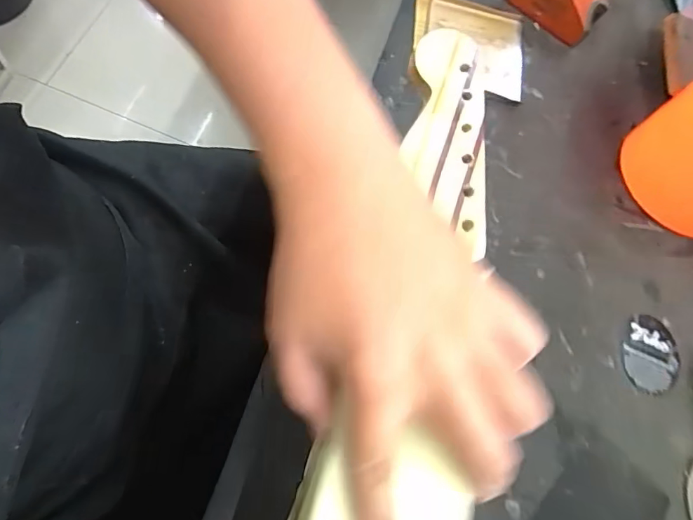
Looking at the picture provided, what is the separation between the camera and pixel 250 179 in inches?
22.26

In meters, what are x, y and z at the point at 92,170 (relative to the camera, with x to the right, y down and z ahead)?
(-0.266, -0.093, 0.434)

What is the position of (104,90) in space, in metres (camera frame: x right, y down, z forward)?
(-0.788, -0.550, 1.333)

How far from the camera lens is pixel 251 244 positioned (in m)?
0.515

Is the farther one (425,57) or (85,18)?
(85,18)

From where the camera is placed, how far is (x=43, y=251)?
0.240 metres

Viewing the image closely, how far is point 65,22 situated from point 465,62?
1.374 metres

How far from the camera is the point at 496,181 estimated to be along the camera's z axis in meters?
0.447

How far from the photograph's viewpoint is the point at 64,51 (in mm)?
1238

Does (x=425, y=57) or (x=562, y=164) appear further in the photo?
(x=562, y=164)

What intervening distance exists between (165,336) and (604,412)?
39.1cm

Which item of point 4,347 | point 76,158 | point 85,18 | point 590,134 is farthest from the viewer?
point 85,18

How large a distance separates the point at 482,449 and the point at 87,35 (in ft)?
4.999

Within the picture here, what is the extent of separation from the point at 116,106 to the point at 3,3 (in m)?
0.412

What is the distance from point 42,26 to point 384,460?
155.0 centimetres

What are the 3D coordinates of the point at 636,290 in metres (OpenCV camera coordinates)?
(0.254, 0.024, 0.448)

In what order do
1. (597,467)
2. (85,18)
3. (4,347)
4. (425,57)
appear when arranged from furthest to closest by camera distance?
(85,18) → (597,467) → (425,57) → (4,347)

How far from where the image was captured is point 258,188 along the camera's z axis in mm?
560

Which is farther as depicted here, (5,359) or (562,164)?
(562,164)

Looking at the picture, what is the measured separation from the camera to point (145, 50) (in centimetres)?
129.8

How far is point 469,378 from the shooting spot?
0.208m

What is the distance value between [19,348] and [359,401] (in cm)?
19.2

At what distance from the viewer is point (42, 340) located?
250 millimetres
